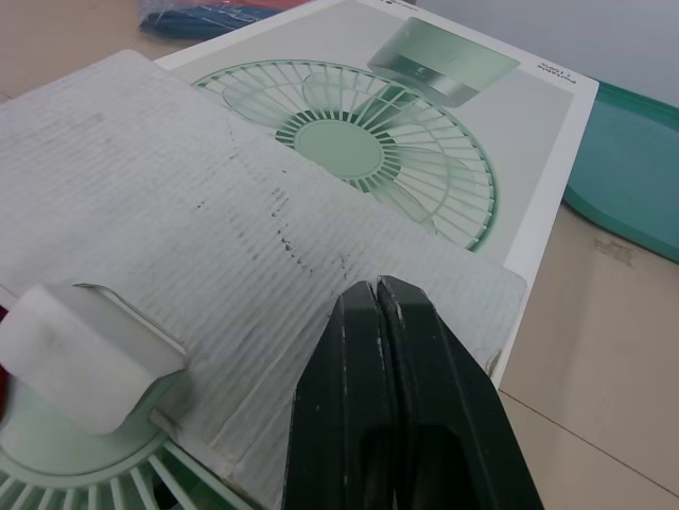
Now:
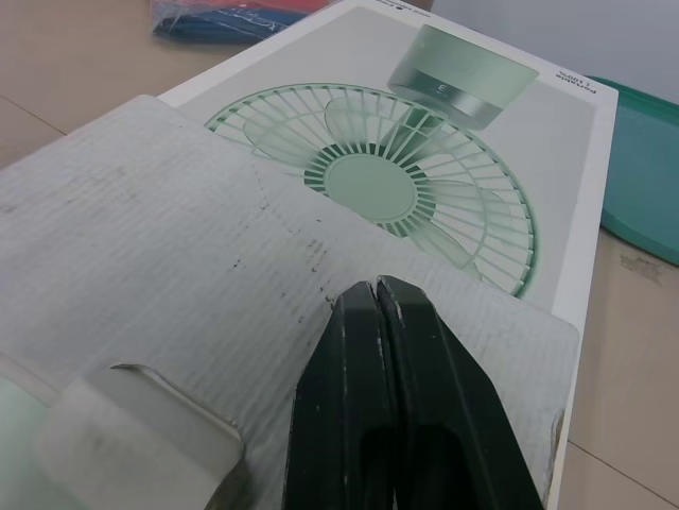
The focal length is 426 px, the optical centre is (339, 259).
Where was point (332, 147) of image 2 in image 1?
[306, 112]
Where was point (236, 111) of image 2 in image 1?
[217, 78]
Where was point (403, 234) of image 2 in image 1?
[365, 190]
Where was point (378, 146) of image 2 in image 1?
[351, 114]
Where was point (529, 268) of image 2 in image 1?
[486, 227]
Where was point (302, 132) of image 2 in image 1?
[279, 99]
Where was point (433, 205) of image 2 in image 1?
[398, 167]
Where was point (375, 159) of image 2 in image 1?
[346, 125]
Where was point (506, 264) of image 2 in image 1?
[463, 222]
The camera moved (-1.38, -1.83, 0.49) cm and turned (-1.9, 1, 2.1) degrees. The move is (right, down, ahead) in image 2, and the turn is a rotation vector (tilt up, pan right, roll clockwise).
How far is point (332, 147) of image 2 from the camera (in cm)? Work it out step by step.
Same point in image 1: (306, 112)
Lens distortion: small
Corrected for the turn = (306, 112) rotated by (1.9, -1, -2.1) degrees = (292, 97)
Shift in y = 97 - 147 = -50 px
Pixels from centre = 97 - 259 = -162 px
Depth = (focal length × move down - pixels from centre × move ahead) / shift = (426 × (-1.83) - (-162) × 0.49) / (-50) = (-779.58 - (-79.38)) / (-50) = -700.2 / (-50) = 14.0 cm
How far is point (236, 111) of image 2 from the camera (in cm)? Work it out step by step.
Same point in image 1: (217, 78)
Lens distortion: small
Corrected for the turn = (217, 78) rotated by (1.9, -1, -2.1) degrees = (200, 65)
Shift in y = 65 - 111 = -46 px
Pixels from centre = 65 - 259 = -194 px
Depth = (focal length × move down - pixels from centre × move ahead) / shift = (426 × (-1.83) - (-194) × 0.49) / (-46) = (-779.58 - (-95.06)) / (-46) = -684.52 / (-46) = 14.9 cm
